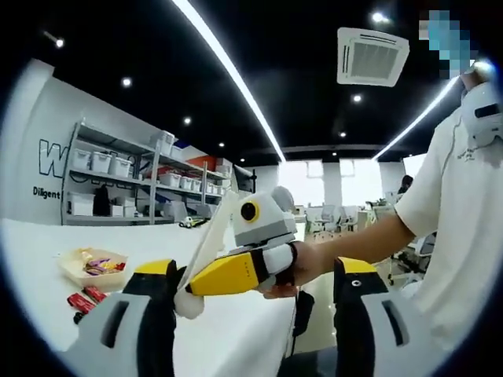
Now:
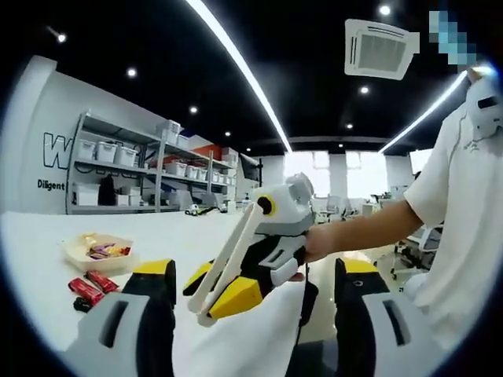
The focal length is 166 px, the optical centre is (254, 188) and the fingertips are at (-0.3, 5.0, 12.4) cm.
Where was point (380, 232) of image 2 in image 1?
[370, 245]
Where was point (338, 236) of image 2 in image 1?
[328, 253]
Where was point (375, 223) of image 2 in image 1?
[365, 237]
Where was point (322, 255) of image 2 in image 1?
[313, 275]
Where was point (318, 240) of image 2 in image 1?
[308, 256]
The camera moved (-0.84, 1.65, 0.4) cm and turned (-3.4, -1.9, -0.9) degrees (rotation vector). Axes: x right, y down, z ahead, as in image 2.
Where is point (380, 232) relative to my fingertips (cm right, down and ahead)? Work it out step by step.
In image 1: (370, 245)
Lens distortion: too large to triangulate
Estimated depth ≈ 22.8 cm
Right of the camera ≈ 22.5 cm
Down from the camera ≈ 7.8 cm
Offset = (right, down, depth) - fingertips = (22.5, 7.8, 22.8) - (-0.3, 5.0, 12.4) = (22.8, 2.8, 10.4) cm
Between the fingers? no
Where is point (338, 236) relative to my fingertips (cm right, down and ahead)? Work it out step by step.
In image 1: (328, 253)
Lens distortion: too large to triangulate
Estimated depth ≈ 24.5 cm
Right of the camera ≈ 14.0 cm
Down from the camera ≈ 8.1 cm
Offset = (right, down, depth) - fingertips = (14.0, 8.1, 24.5) - (-0.3, 5.0, 12.4) = (14.3, 3.1, 12.1) cm
Between the fingers? no
